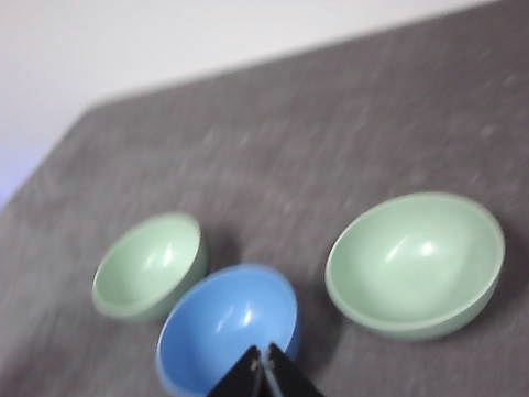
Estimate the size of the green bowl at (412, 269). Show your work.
True size ≈ 12.8 cm
Opposite edges: (346, 227), (489, 299)
Size in the image = sqrt((489 - 346)^2 + (299 - 227)^2) = 160 px
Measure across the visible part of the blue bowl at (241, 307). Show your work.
True size ≈ 14.0 cm
Opposite edges: (157, 360), (295, 297)
Size in the image = sqrt((295 - 157)^2 + (360 - 297)^2) = 152 px
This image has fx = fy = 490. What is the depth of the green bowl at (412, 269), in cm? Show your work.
Distance = focal length * true size / size in the image = 490 * 12.8 / 160 = 39.2 cm
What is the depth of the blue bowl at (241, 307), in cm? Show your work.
Distance = focal length * true size / size in the image = 490 * 14.0 / 152 = 45.1 cm
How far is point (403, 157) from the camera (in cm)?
54.3
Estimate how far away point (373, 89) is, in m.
0.646
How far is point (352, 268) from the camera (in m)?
0.422
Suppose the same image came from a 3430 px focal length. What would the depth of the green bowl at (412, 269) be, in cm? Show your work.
Distance = focal length * true size / size in the image = 3430 * 12.8 / 160 = 274.4 cm
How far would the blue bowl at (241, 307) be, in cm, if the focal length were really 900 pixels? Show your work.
Distance = focal length * true size / size in the image = 900 * 14.0 / 152 = 82.9 cm
